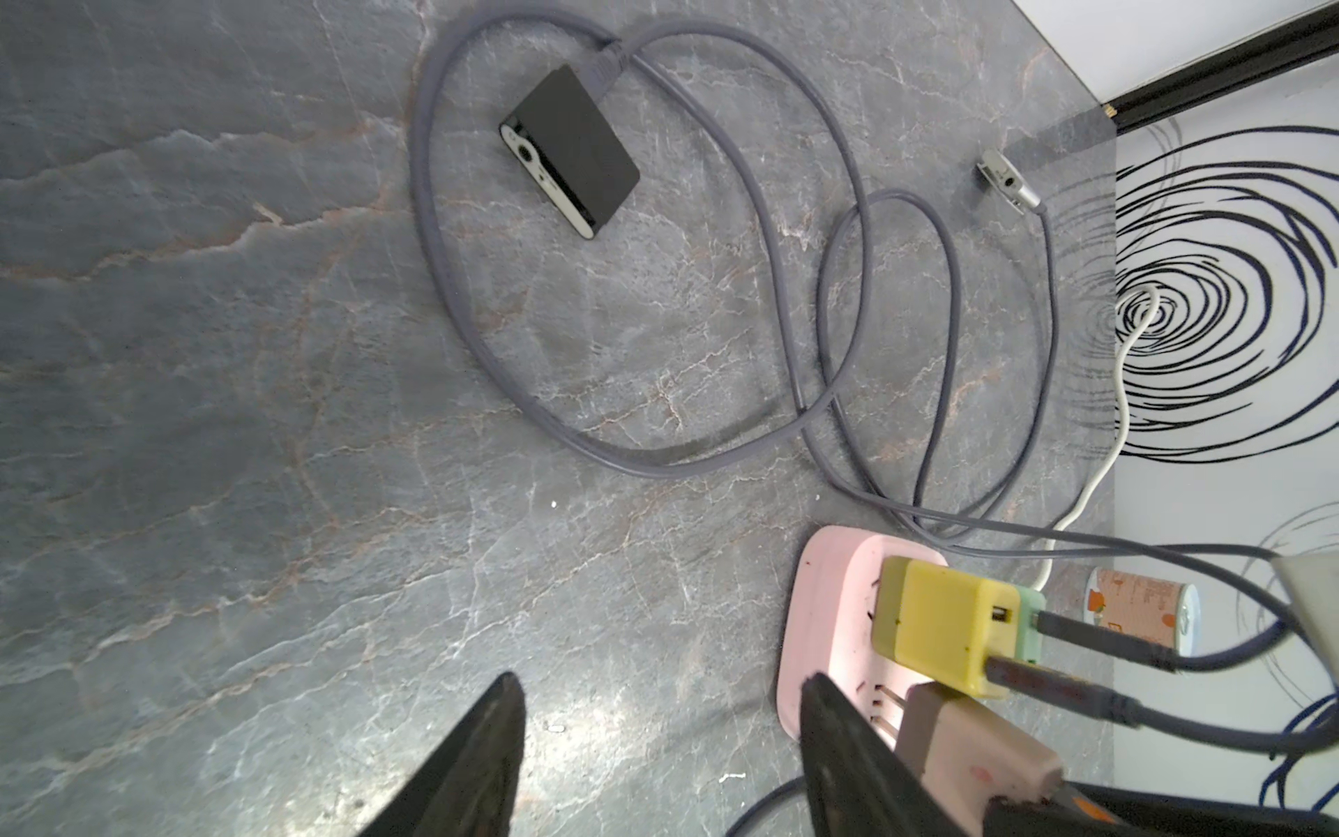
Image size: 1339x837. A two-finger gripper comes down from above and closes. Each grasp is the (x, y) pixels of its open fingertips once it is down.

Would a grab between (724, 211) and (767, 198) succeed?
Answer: Yes

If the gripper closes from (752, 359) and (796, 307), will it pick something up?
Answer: Yes

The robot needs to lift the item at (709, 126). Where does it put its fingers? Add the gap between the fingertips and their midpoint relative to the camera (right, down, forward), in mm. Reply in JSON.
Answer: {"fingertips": [[726, 269], [786, 233]], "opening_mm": 43, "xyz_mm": [42, -72, 208]}

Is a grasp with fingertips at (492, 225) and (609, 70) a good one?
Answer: Yes

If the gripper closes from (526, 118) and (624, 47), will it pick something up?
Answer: No

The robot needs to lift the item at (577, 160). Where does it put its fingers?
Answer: [[510, 244], [621, 86]]

